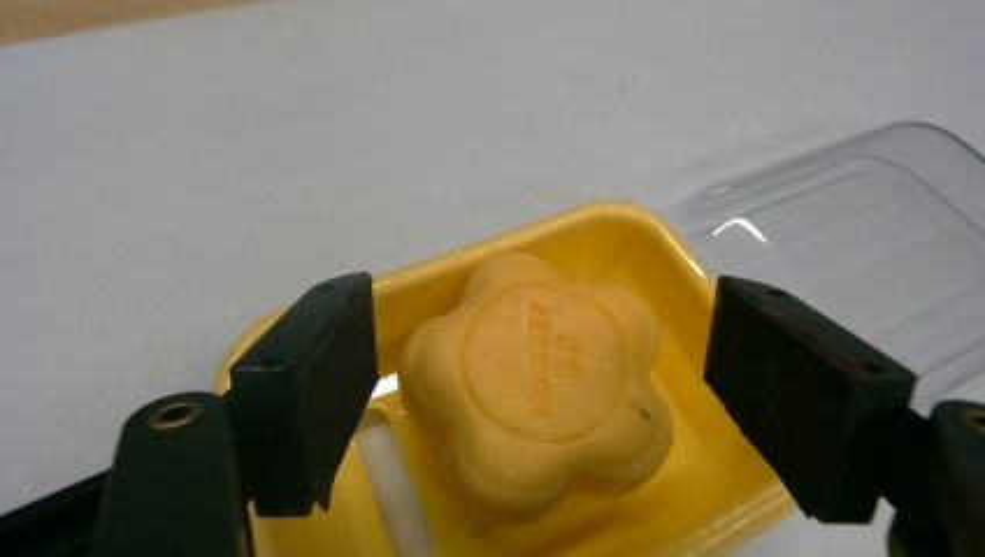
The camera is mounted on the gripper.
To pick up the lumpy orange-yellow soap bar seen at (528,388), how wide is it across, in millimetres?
About 60 mm.
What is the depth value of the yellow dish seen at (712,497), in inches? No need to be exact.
About 5 in.
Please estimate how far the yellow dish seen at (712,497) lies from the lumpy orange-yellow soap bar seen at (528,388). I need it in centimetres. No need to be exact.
About 5 cm.
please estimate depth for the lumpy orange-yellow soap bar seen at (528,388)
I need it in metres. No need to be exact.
About 0.11 m.
